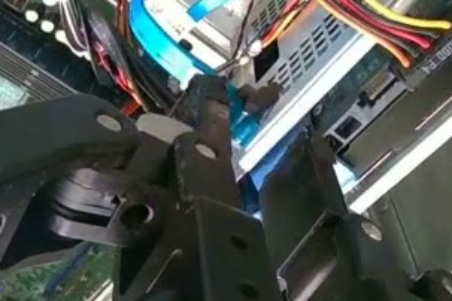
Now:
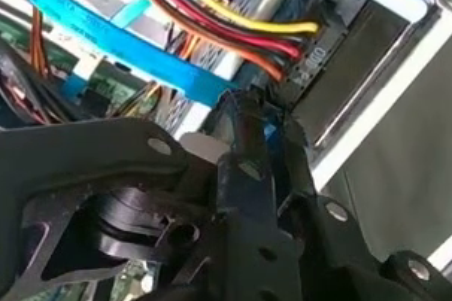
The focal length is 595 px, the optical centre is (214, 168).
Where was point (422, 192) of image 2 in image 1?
out of view
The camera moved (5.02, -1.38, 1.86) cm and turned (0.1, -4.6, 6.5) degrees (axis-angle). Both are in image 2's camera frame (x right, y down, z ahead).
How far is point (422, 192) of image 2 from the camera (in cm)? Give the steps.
In image 1: out of view, so can't triangulate
Estimated depth ≈ 22.8 cm
